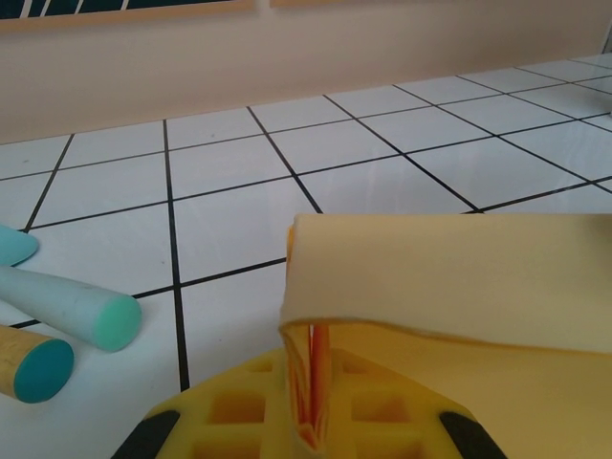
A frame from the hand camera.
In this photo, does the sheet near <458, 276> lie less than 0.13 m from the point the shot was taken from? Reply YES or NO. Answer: YES
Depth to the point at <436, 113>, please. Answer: 41.3 cm
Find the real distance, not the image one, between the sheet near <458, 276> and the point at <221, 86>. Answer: 47.3 cm
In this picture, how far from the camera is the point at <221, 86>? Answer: 47.5 cm
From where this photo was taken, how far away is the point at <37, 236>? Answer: 25.8 cm
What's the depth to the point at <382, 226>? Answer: 7.2 cm
